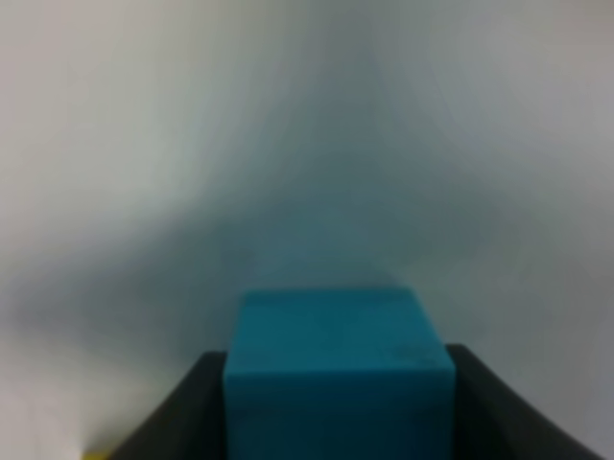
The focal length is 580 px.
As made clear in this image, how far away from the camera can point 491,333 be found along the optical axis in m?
0.138

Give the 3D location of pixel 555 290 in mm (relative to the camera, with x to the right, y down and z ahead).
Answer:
(57, 14, 136)

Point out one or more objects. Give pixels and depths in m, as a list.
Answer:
- sky-blue cube [337,368]: 0.101 m

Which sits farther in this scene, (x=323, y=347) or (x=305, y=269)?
(x=305, y=269)

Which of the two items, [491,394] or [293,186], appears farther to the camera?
[293,186]

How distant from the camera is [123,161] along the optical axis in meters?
0.122

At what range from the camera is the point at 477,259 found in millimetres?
133

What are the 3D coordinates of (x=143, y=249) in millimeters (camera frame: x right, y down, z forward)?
(-36, 4, 127)

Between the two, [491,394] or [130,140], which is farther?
[130,140]

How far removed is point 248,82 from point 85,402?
0.081m

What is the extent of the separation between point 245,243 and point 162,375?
36 millimetres

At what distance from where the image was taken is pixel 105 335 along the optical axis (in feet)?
0.430

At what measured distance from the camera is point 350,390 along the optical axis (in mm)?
101

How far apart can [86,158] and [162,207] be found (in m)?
0.018

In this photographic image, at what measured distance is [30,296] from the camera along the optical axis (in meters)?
0.128

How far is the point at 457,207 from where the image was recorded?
5.13 inches

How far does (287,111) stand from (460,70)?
0.037m

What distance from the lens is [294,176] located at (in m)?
0.126
